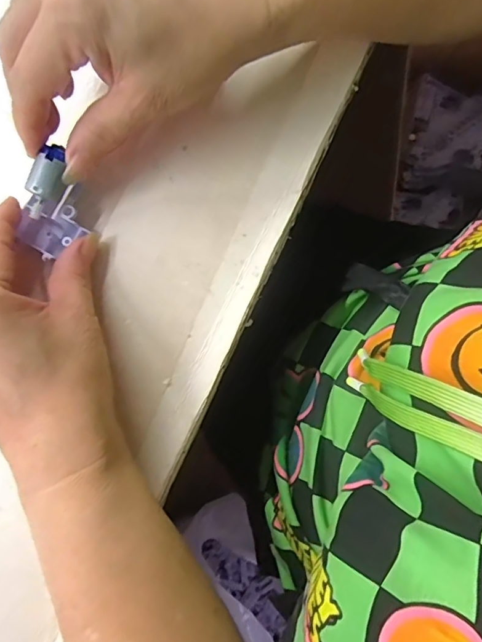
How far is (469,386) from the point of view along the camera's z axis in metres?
0.195

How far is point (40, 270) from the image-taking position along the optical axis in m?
0.262

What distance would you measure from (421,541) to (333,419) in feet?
0.382

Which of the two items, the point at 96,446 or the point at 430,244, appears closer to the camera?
the point at 96,446

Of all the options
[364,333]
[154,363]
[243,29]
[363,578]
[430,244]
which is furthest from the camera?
[430,244]

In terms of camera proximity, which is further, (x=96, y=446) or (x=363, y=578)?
(x=96, y=446)

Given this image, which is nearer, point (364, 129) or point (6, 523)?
point (6, 523)

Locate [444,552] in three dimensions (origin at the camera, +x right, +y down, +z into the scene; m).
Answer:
(0.071, 0.082, 0.167)

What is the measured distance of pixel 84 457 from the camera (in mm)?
205

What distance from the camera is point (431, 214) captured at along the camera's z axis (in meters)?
0.920

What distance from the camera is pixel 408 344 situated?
0.718 ft

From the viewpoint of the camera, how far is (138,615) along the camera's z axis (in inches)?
8.50

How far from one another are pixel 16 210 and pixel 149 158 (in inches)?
3.00

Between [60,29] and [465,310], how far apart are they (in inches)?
7.86

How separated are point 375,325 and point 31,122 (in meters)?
0.220

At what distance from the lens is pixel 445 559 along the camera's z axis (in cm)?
16.5

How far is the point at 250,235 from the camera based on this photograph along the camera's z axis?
0.267 meters

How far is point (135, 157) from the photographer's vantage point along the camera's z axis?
0.880ft

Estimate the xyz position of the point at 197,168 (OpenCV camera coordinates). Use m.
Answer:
(-0.024, -0.085, 0.266)

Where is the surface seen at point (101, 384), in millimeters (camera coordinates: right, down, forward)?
(-64, 29, 220)

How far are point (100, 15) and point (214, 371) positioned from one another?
0.168m

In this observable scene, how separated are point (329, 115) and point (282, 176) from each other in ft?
0.153

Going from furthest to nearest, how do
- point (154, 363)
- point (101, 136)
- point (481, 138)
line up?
1. point (481, 138)
2. point (154, 363)
3. point (101, 136)
